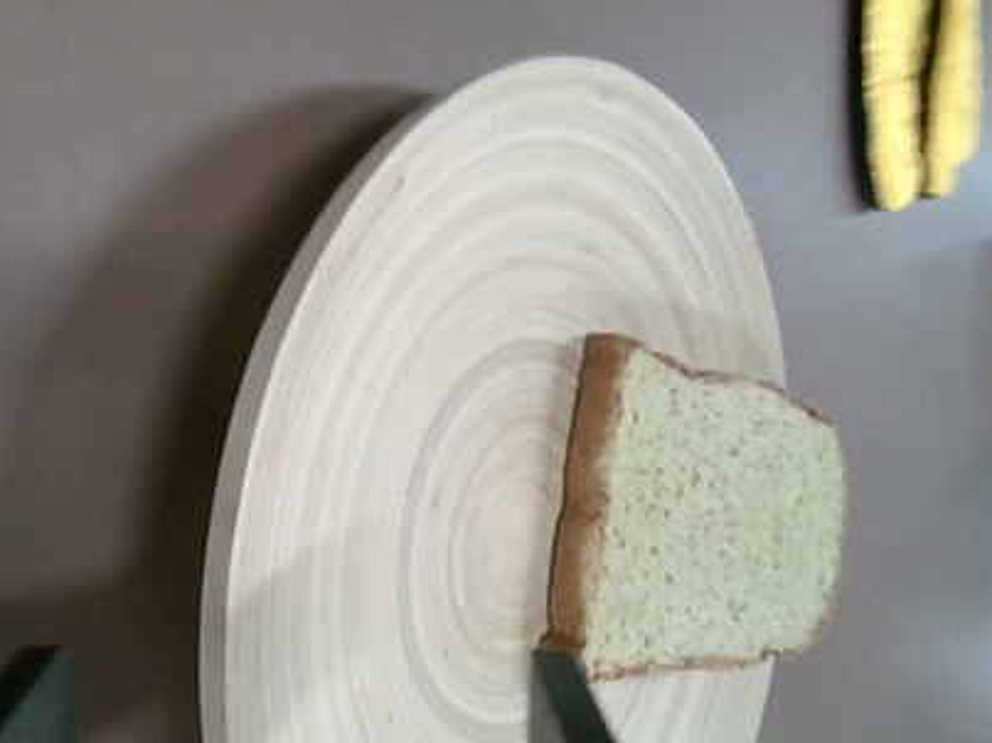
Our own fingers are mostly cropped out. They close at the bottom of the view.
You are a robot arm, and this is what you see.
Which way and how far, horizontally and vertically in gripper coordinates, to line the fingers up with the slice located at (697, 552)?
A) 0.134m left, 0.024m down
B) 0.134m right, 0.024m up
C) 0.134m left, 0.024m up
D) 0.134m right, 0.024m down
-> D)
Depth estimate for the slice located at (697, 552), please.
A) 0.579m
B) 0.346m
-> B)
